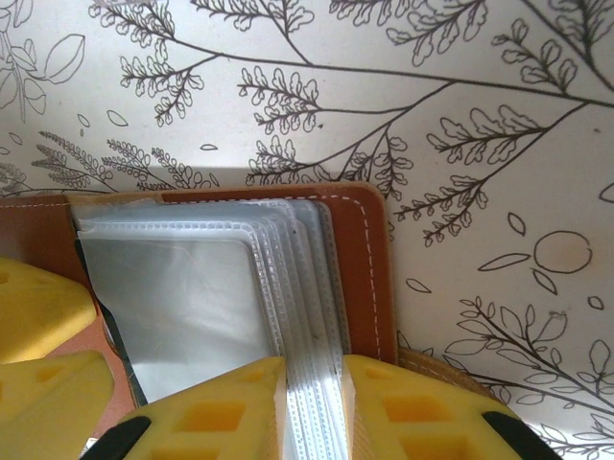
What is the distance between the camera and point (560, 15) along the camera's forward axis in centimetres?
5.5

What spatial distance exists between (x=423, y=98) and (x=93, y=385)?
0.355ft

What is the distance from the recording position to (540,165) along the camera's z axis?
0.210ft

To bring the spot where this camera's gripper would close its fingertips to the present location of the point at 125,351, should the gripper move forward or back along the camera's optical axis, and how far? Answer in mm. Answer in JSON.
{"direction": "forward", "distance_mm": 35}

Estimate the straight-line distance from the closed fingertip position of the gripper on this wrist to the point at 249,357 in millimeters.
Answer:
17

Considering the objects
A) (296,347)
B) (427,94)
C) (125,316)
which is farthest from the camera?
(125,316)

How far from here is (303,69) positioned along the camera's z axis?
0.074m

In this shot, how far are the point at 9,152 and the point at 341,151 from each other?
0.383ft

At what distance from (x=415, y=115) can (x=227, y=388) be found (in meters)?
0.064

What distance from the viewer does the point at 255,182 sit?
0.291 ft

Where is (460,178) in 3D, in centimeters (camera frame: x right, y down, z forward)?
(2.8, -1.0, 7.0)

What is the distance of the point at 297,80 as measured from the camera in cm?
7.5

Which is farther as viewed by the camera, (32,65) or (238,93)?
(32,65)

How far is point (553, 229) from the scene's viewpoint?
6.7 cm

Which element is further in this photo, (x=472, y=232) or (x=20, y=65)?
(x=20, y=65)

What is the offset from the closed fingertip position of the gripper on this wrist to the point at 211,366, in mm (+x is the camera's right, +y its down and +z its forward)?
(-29, 3, 12)

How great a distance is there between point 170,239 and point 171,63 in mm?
41

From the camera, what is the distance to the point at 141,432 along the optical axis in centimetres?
5.9

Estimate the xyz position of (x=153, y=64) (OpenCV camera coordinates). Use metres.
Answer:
(-0.037, -0.039, 0.087)

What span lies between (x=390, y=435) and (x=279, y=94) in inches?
2.60

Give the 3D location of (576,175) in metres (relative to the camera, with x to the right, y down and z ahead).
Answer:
(0.045, -0.009, 0.063)

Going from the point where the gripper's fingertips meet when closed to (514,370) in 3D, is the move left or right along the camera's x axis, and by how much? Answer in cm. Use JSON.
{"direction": "right", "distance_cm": 4.4}

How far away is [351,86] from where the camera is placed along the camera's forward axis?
71 mm

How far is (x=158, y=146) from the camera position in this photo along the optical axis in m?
0.096

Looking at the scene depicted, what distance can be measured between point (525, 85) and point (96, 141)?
4.14 inches

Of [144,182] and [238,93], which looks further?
[144,182]

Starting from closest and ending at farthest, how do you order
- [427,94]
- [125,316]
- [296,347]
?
[427,94], [296,347], [125,316]
